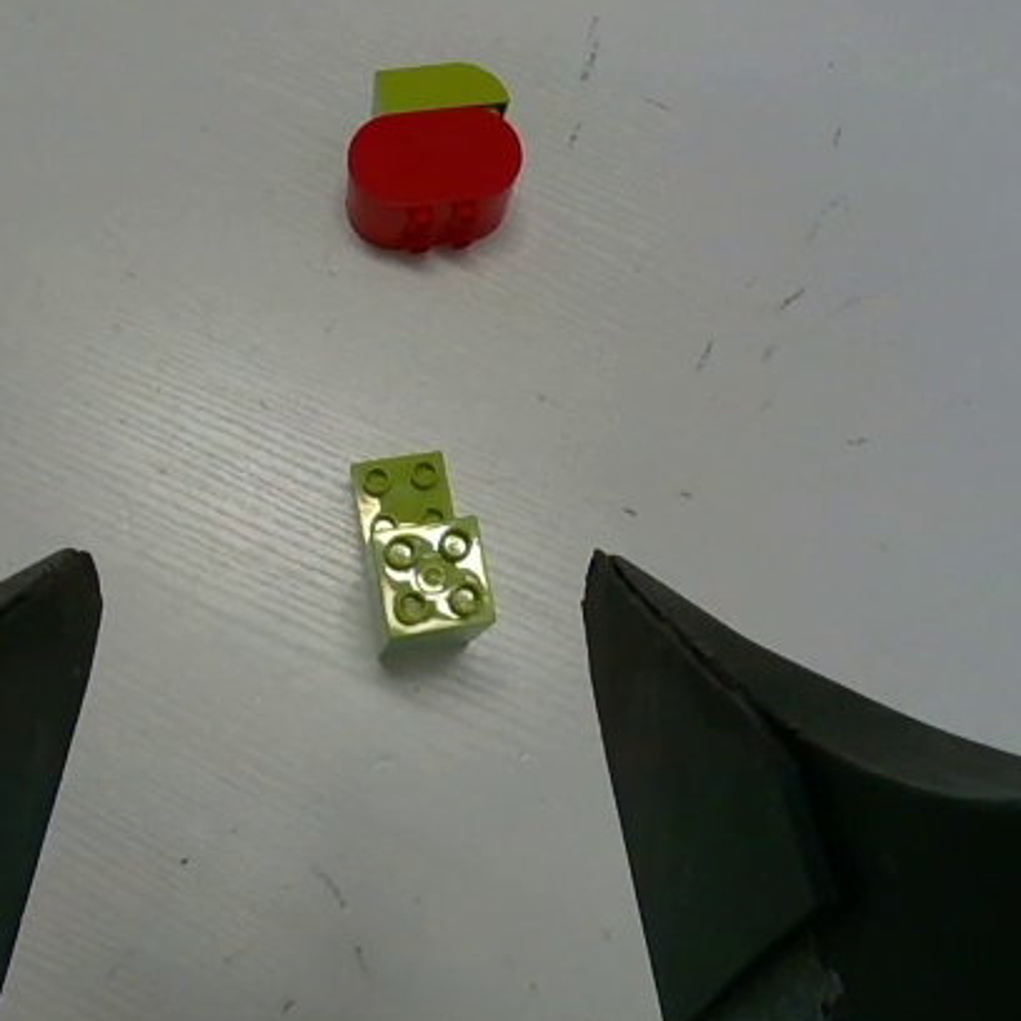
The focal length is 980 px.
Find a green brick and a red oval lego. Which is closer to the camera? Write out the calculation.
Green brick: at (434, 584), depth ~ 28.0 cm
Red oval lego: at (434, 176), depth ~ 34.8 cm
Comparison: 28.0 < 34.8
Answer: green brick
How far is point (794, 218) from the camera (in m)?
0.388
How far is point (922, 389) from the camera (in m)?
0.370
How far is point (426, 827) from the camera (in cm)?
31.6
